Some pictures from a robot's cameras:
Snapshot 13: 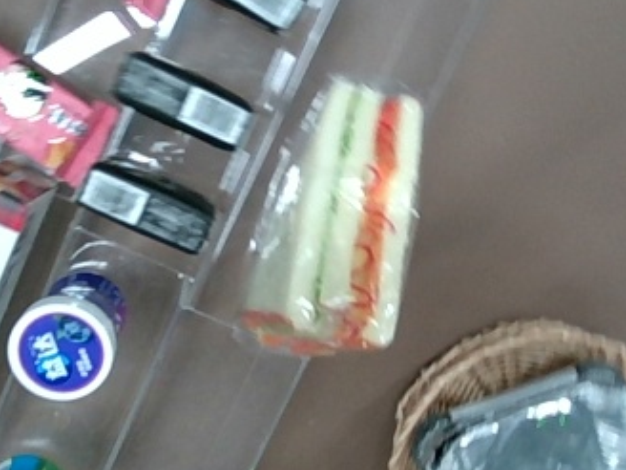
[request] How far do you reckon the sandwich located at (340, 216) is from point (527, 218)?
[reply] I get 0.278m.
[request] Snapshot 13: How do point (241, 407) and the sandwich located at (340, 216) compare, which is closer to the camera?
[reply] The closer one is the sandwich located at (340, 216).
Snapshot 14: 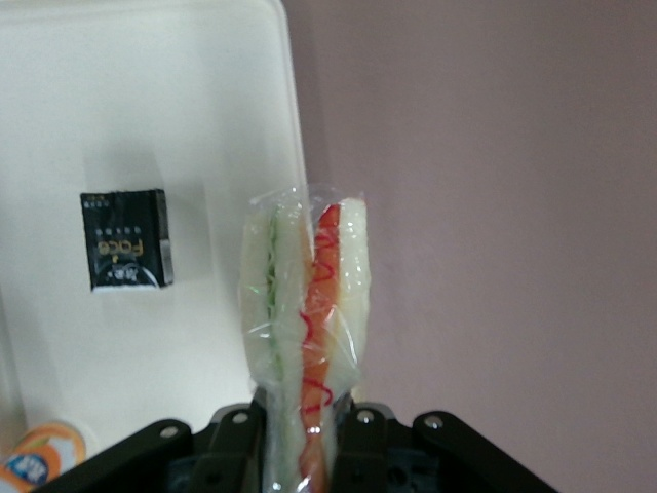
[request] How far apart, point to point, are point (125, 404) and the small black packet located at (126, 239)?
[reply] My estimate is 0.141m.
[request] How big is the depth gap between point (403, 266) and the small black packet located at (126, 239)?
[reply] It's 0.045m farther away.
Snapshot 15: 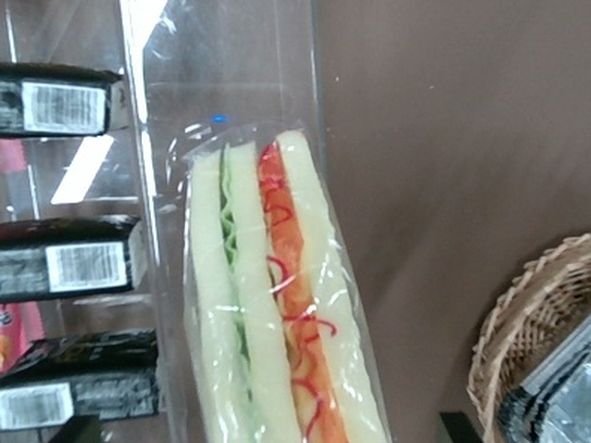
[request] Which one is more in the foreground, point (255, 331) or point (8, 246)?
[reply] Point (255, 331) is closest.
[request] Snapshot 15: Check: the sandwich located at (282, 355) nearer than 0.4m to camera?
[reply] Yes.
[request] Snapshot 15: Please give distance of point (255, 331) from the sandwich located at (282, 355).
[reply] Approximately 0.012m.
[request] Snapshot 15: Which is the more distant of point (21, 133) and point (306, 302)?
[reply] Point (21, 133) is more distant.
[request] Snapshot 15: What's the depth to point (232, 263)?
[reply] 0.204m or so.
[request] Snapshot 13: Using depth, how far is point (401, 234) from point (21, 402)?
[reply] Approximately 0.366m.
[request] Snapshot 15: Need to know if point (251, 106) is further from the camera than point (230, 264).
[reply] Yes.
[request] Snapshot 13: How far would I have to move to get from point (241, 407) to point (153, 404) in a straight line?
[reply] The distance is about 0.069m.
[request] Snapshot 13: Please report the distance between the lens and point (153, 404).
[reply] Depth: 0.567m.
